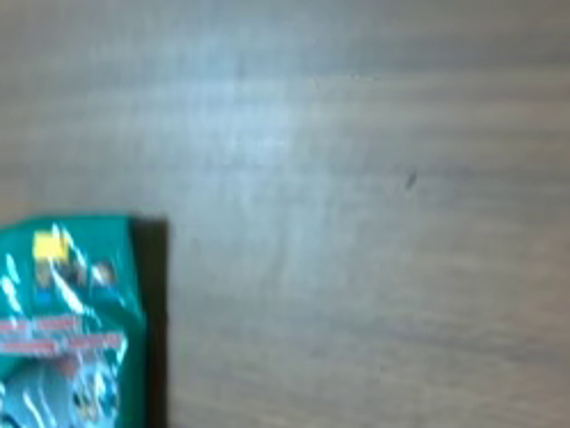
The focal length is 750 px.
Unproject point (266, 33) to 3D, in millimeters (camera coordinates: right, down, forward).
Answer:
(-8, -78, 315)

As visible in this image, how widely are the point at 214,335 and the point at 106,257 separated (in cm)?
6.1

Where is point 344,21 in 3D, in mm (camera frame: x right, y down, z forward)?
(24, -78, 297)

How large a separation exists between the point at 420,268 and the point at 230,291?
0.086 metres

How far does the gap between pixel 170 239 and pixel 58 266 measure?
0.189ft

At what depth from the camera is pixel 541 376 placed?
0.852 feet

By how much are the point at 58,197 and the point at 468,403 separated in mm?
223

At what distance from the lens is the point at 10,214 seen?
398 mm

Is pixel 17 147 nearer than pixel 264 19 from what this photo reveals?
No

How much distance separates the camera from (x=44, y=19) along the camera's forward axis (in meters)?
0.388

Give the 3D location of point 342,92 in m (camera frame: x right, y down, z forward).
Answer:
(0.023, -0.049, 0.297)

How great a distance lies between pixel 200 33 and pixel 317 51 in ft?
0.204

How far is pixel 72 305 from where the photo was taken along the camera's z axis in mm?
345

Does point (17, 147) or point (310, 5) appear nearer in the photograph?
point (310, 5)

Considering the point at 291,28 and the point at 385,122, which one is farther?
the point at 291,28

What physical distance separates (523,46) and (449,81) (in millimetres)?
28

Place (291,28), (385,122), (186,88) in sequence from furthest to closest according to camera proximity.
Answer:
(186,88) > (291,28) > (385,122)

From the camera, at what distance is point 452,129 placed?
0.275 m

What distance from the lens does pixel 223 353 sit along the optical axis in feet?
1.067

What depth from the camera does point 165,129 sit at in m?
0.343

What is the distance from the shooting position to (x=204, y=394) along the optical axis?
12.99 inches

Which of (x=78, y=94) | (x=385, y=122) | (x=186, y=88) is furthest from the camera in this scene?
(x=78, y=94)

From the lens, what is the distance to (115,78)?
1.181 ft
